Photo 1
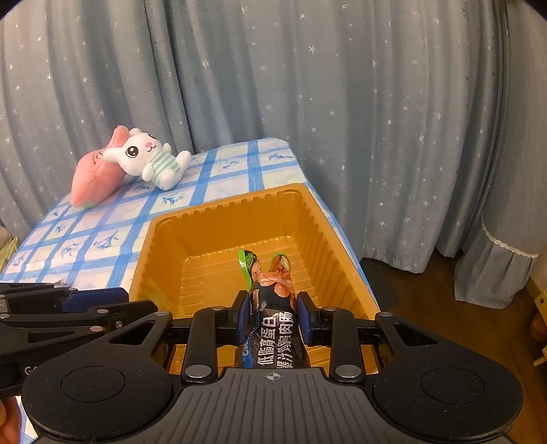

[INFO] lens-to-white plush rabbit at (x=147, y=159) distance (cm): 47.9
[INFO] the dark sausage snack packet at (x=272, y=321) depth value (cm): 12.0
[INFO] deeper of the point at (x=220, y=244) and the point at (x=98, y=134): point at (x=98, y=134)
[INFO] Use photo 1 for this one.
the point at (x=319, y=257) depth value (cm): 26.1
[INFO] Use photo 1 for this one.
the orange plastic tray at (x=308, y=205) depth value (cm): 29.5
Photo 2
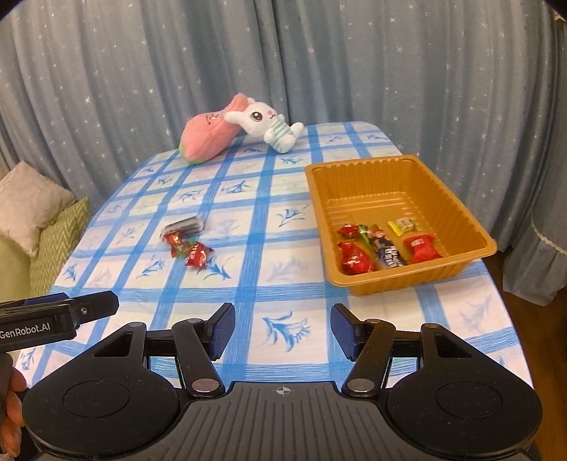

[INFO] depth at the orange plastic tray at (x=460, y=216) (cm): 30.2
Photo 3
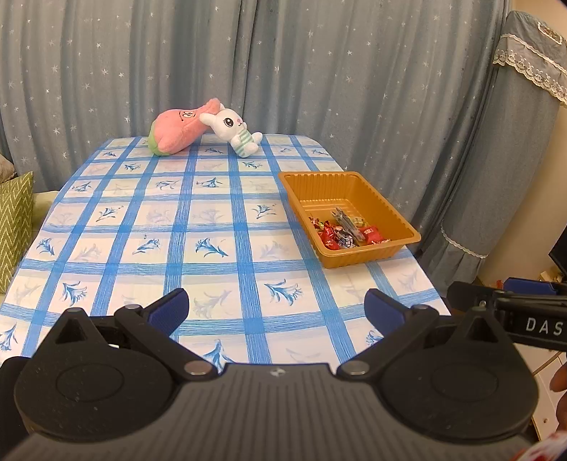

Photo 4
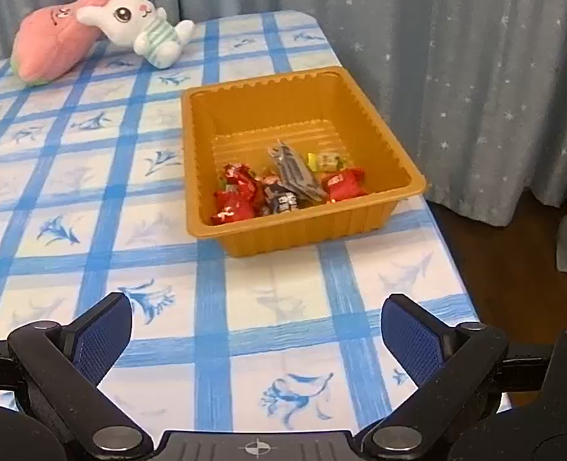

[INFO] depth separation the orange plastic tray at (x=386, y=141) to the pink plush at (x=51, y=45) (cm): 23.3
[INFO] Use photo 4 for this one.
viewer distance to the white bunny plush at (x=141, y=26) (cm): 70.6
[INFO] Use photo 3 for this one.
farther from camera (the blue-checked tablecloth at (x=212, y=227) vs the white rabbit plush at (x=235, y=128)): white rabbit plush
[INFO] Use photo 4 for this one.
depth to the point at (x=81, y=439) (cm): 5.7
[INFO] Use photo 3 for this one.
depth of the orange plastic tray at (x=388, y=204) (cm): 54.0
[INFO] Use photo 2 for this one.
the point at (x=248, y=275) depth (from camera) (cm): 36.6
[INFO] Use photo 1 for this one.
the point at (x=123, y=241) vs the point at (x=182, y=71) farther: point at (x=182, y=71)
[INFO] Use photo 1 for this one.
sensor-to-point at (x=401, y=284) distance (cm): 111.8
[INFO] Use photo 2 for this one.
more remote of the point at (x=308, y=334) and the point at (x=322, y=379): point at (x=308, y=334)
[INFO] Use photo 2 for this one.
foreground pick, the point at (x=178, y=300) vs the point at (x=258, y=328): point at (x=258, y=328)
